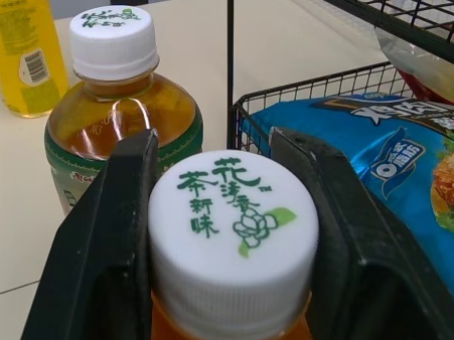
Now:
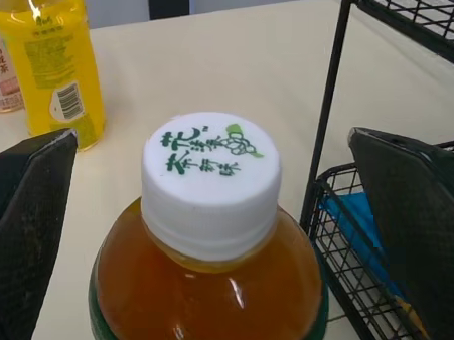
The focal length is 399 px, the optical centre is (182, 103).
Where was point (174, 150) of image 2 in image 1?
[86, 16]
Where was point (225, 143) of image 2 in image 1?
[117, 12]
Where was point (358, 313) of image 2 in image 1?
hidden
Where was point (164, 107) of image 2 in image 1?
hidden
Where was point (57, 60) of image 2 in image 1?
[23, 30]
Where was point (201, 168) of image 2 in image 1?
[100, 21]
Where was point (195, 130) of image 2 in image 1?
[101, 8]
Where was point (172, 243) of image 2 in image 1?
[86, 69]
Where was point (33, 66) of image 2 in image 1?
[3, 35]
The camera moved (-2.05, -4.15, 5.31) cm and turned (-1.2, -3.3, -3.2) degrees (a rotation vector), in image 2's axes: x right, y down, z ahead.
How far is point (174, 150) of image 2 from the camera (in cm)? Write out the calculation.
In image 1: (86, 16)
Lens distortion: small
Without the rotation = (86, 16) rotated by (1.2, 3.3, 3.2) degrees = (115, 4)
Disparity in y = 4 - 150 = -146 px
Pixels from centre = 4 - 103 = -99 px
Depth = (focal length * move down - pixels from centre * move ahead) / disparity = (399 * (-4.15) - (-99) * 5.31) / (-146) = (-1655.85 - (-525.69)) / (-146) = -1130.16 / (-146) = 7.7 cm
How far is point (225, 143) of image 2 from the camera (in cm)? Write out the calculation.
In image 1: (117, 12)
Lens distortion: small
Without the rotation = (117, 12) rotated by (1.2, 3.3, 3.2) degrees = (146, 1)
Disparity in y = 1 - 143 = -142 px
Pixels from centre = 1 - 103 = -102 px
Depth = (focal length * move down - pixels from centre * move ahead) / disparity = (399 * (-4.15) - (-102) * 5.31) / (-142) = (-1655.85 - (-541.62)) / (-142) = -1114.23 / (-142) = 7.8 cm
